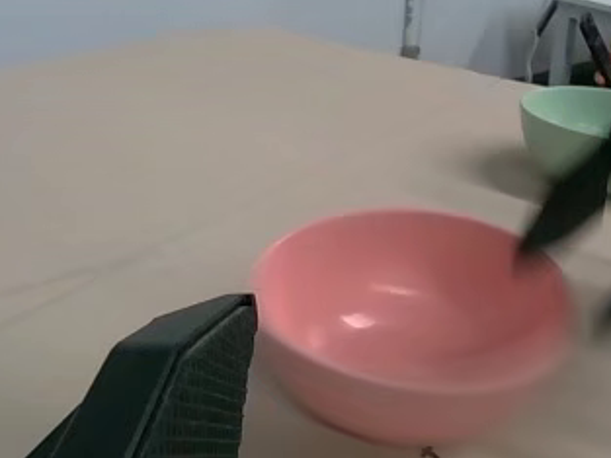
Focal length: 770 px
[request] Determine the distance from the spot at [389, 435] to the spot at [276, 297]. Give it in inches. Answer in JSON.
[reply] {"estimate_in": 3.2}
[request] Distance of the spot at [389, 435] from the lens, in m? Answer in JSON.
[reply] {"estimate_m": 0.277}
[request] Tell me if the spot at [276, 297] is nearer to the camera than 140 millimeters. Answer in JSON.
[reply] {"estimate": false}
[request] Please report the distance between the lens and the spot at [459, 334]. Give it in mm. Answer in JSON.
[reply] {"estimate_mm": 343}
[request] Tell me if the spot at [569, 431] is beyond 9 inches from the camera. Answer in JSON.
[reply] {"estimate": true}
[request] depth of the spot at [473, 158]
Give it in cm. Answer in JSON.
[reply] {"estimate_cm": 60.0}
